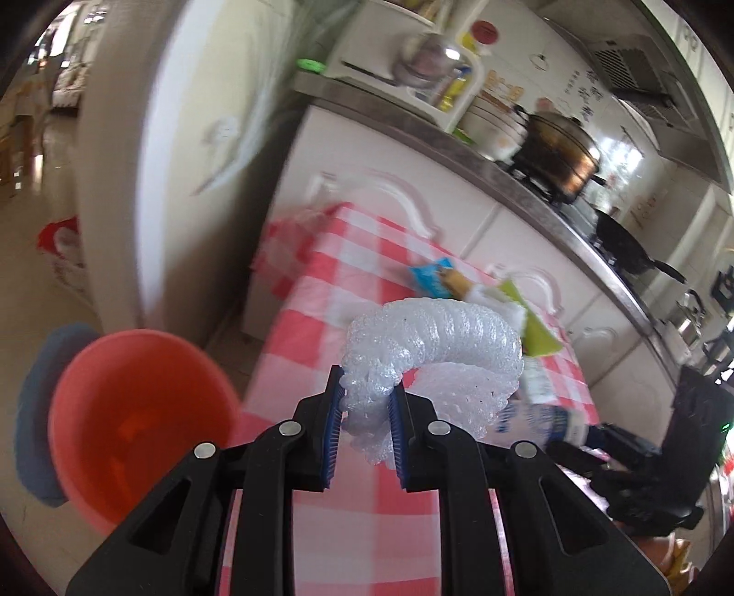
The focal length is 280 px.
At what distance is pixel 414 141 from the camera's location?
42.3cm

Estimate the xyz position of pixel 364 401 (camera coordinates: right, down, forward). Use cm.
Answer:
(-0.2, 3.6, 9.9)

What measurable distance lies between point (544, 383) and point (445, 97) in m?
0.497

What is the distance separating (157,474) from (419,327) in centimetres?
40.1

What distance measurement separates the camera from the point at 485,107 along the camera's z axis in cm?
39.2

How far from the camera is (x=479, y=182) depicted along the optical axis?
45.7 centimetres

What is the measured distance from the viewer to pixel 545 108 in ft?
2.298

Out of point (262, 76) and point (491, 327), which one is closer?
point (491, 327)

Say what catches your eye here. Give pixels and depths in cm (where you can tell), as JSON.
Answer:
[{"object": "white foam net sleeve", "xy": [441, 339]}, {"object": "orange bucket", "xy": [138, 413], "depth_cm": 28.4}]

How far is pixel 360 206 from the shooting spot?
51.7 centimetres

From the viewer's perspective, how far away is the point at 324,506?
0.504ft

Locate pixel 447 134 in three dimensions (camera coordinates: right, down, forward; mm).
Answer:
(134, -286, 402)

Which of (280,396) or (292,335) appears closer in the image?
(280,396)

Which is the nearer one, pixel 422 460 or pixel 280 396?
pixel 422 460

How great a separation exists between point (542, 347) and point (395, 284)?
224mm

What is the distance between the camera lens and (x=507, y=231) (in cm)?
51.8

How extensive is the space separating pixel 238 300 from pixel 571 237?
969mm

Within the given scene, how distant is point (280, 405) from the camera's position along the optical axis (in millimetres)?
195
